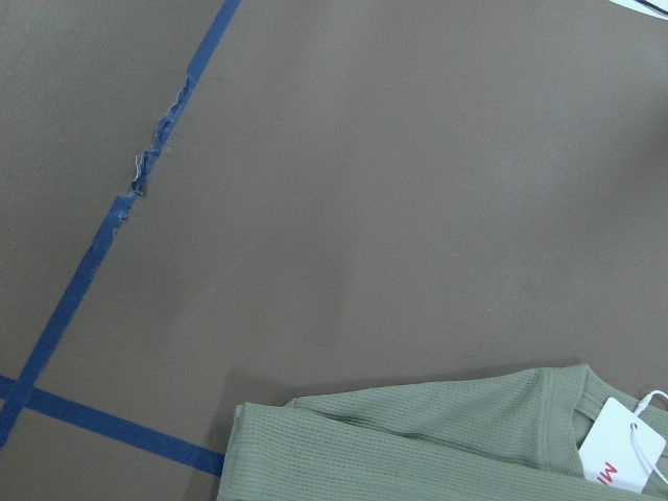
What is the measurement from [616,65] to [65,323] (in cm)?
40.5

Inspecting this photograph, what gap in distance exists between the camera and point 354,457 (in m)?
0.250

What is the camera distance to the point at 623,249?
0.309 metres

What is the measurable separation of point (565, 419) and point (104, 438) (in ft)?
0.797

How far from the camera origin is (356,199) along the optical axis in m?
0.295

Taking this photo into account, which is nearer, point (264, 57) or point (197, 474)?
point (197, 474)

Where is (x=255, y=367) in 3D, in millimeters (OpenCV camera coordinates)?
(-42, 61, 258)

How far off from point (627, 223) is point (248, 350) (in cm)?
25.3

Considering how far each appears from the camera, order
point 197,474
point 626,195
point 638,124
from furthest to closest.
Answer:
point 638,124
point 626,195
point 197,474

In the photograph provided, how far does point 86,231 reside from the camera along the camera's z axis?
0.875 ft

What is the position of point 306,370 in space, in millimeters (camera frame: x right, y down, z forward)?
(-15, 63, 261)

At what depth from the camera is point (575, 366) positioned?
0.918 feet

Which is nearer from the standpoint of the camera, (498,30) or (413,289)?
(413,289)

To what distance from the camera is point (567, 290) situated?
0.295m

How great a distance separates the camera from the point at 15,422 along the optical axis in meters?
0.234

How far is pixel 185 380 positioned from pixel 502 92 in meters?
0.276

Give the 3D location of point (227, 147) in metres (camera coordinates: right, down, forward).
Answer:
(-0.065, -0.064, 0.294)

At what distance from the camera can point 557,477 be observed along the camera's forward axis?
0.849ft

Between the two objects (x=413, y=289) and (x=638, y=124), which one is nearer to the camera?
(x=413, y=289)

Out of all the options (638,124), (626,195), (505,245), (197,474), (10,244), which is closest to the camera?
(197,474)

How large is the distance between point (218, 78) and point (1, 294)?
0.175 metres

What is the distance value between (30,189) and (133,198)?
0.055 metres

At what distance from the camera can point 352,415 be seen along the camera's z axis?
0.257 m
